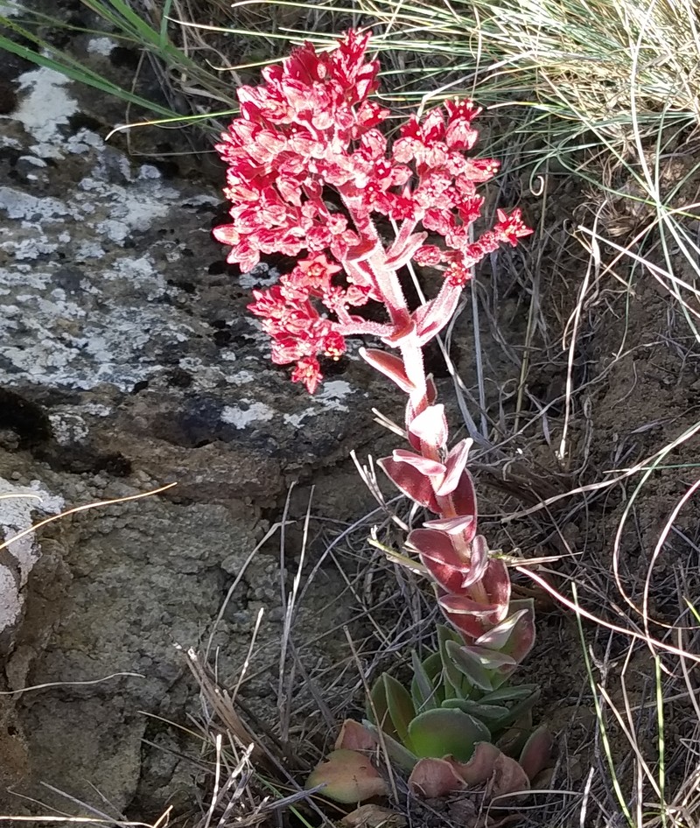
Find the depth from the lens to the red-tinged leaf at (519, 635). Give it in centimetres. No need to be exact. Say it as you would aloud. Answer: Forty-seven centimetres.
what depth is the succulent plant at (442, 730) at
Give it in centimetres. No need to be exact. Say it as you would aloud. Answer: Forty-seven centimetres.
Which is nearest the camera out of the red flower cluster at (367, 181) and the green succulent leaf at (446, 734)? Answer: The red flower cluster.
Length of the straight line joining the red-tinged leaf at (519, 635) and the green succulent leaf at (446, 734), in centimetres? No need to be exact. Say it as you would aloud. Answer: Five centimetres.
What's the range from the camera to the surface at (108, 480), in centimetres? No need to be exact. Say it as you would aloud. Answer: Fifty-three centimetres.
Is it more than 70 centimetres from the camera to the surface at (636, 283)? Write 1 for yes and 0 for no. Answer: 0
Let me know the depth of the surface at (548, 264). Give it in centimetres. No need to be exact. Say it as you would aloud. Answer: Fifty-eight centimetres.
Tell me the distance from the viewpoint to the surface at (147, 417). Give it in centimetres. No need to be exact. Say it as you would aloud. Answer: Fifty-four centimetres.
